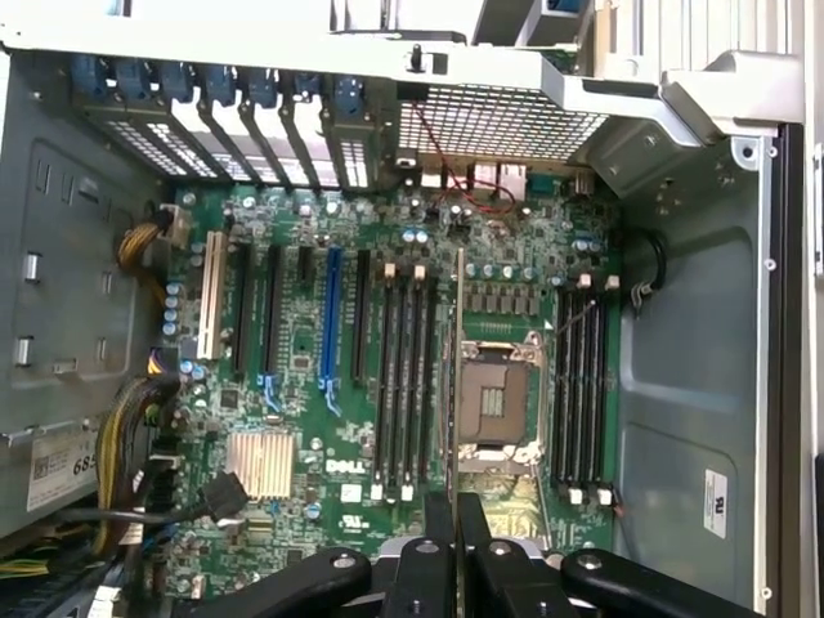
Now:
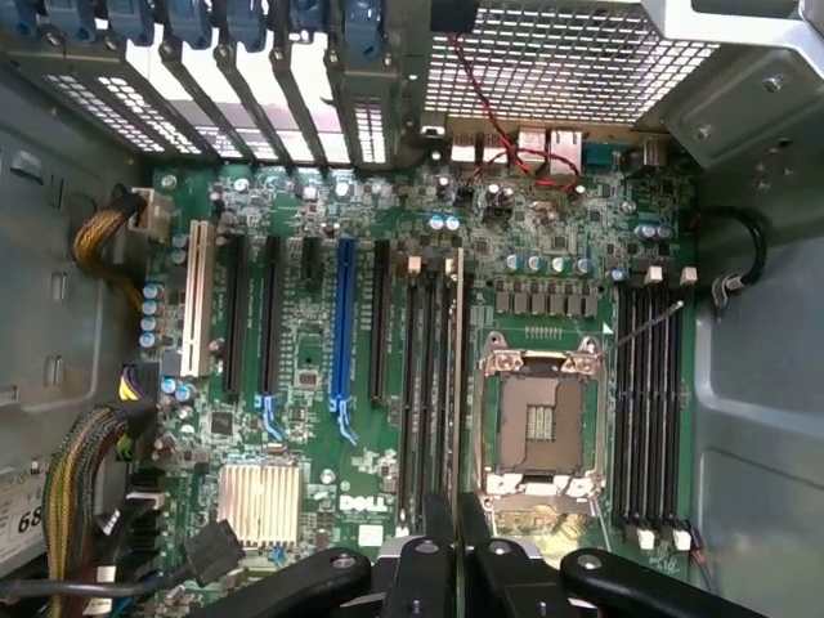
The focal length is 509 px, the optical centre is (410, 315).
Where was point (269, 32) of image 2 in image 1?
[279, 95]
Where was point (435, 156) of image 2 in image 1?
[408, 182]
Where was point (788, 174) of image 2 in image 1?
[678, 204]
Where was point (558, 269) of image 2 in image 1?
[508, 276]
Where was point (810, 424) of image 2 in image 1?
[688, 395]
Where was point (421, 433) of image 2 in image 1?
[394, 409]
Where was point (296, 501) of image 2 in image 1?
[290, 464]
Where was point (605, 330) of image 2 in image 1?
[546, 326]
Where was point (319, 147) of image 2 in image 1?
[313, 173]
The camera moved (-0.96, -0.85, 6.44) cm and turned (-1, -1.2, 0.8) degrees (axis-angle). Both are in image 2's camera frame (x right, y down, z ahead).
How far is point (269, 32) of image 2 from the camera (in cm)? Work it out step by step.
Same point in image 1: (279, 95)
Lens distortion: small
Corrected for the turn = (279, 95) rotated by (1, 1.2, -0.8) degrees = (286, 87)
Parallax in y = 87 - 32 = 55 px
Pixels from centre = 87 - 315 = -228 px
Depth = (focal length * move down - pixels from centre * move ahead) / parallax = (509 * (-0.85) - (-228) * 6.44) / 55 = (-432.65 - (-1468.32)) / 55 = 1035.67 / 55 = 18.8 cm
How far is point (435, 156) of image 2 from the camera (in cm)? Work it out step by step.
Same point in image 1: (408, 182)
Lens distortion: small
Corrected for the turn = (408, 182) rotated by (1, 1.2, -0.8) degrees = (417, 172)
Parallax in x = 417 - 435 = -18 px
Pixels from centre = 417 - 410 = 7 px
Depth = (focal length * move right - pixels from centre * move ahead) / parallax = (509 * (-0.96) - 7 * 6.44) / (-18) = (-488.64 - 45.08) / (-18) = -533.72 / (-18) = 29.7 cm
